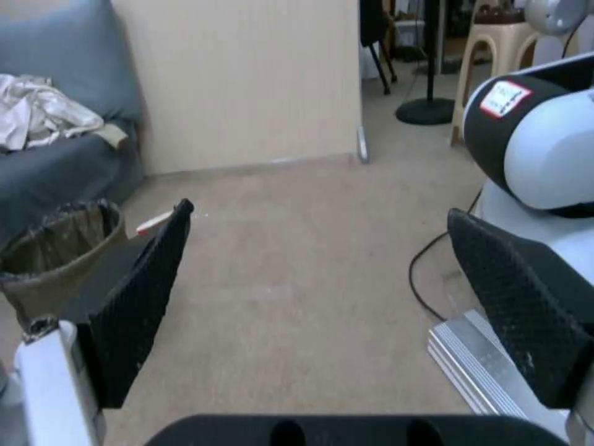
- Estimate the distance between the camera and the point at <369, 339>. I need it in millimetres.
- Somewhere near 684 mm.
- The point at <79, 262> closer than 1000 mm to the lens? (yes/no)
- Yes
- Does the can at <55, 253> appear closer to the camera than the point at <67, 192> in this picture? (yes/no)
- Yes
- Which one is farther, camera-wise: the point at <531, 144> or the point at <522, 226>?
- That would be the point at <522, 226>.
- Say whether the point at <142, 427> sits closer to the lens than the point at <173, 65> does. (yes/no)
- Yes
